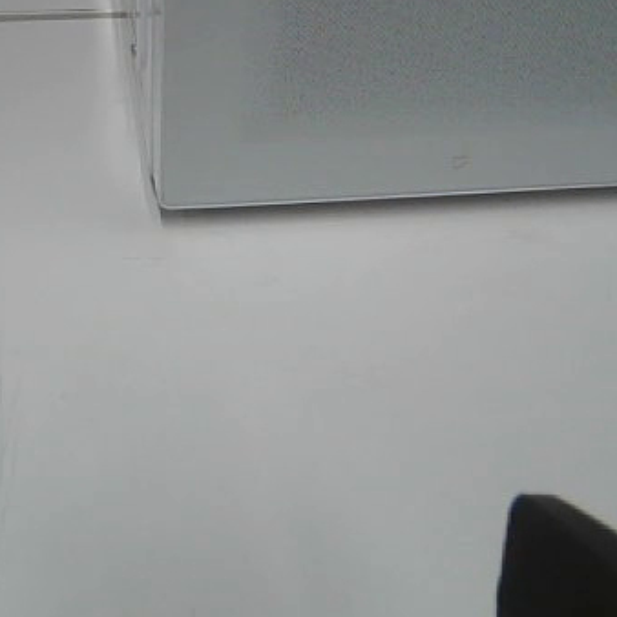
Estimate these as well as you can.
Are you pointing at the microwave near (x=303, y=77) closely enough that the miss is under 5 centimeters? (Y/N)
N
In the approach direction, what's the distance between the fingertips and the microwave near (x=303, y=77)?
375 millimeters
